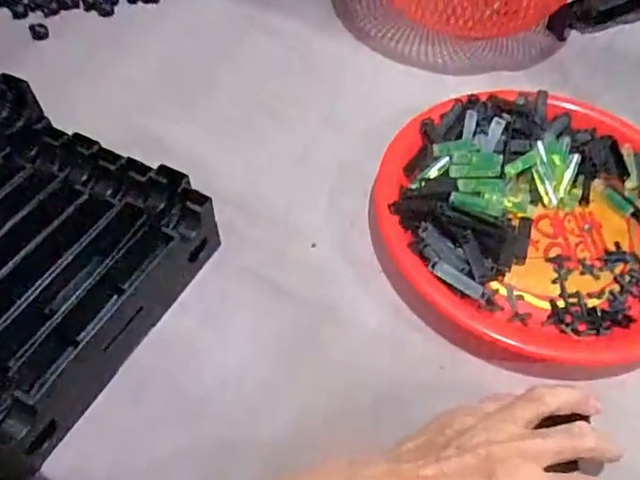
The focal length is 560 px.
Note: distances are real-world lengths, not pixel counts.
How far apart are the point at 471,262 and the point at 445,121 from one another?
138mm

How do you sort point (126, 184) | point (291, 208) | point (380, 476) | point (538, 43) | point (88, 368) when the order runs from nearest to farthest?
1. point (380, 476)
2. point (88, 368)
3. point (126, 184)
4. point (291, 208)
5. point (538, 43)

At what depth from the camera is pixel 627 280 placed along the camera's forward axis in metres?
0.413

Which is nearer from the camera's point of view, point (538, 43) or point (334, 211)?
point (334, 211)

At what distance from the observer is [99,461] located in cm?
34.5

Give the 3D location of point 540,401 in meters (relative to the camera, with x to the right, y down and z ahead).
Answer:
(0.124, 0.091, 0.310)

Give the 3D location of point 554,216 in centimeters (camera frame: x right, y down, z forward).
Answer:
(19.0, -1.9, 44.6)

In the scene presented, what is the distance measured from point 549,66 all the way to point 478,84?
0.081 metres

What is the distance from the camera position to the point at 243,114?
1.710 ft

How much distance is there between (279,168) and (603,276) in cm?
27.4

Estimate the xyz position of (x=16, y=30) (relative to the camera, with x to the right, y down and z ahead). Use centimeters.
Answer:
(-30.6, -21.2, 59.3)

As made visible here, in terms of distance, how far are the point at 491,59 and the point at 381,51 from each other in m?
0.113

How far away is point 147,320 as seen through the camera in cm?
38.9

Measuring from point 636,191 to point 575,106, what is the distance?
0.315ft

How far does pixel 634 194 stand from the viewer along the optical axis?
0.453 meters

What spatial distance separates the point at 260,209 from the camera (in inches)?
17.77

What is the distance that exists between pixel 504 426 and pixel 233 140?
12.71 inches

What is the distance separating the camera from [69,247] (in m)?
0.369

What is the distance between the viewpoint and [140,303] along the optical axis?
0.380 m

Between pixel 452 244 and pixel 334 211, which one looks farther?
pixel 334 211

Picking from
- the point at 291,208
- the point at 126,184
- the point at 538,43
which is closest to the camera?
the point at 126,184

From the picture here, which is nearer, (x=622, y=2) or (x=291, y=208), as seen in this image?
(x=291, y=208)

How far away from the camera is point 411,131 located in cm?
47.5
